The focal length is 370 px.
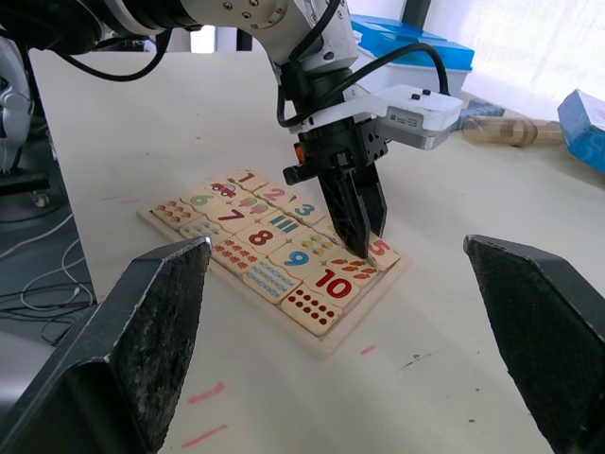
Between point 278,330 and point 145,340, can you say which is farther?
point 278,330

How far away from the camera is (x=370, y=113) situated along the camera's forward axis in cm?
24.4

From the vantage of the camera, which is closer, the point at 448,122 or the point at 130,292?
the point at 130,292

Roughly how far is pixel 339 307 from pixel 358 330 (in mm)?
20

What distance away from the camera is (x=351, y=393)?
207 mm

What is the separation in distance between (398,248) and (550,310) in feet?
0.828

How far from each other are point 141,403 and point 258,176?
32.7cm

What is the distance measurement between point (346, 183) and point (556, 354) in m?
0.212

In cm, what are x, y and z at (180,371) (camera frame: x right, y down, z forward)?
(-2.6, 3.1, 7.8)

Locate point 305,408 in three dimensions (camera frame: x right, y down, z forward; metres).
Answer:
(0.002, 0.098, 0.198)

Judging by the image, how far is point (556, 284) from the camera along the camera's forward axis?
0.068 meters

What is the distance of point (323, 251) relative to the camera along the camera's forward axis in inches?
11.75

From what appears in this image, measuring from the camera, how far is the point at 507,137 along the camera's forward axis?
53.4 centimetres

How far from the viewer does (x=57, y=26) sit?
24.0cm

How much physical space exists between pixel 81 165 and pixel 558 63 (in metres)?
0.879

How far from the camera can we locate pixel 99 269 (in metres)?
0.260

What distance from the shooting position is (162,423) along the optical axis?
6.9 cm

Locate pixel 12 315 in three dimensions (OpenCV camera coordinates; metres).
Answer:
(-0.831, 0.254, 1.043)

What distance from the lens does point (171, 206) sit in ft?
1.056

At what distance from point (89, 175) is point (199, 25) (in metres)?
0.190

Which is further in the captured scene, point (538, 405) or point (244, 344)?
point (244, 344)

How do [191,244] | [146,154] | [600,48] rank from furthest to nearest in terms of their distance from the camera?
[600,48] → [146,154] → [191,244]

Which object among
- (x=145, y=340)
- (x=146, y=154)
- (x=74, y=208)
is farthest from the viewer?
(x=146, y=154)
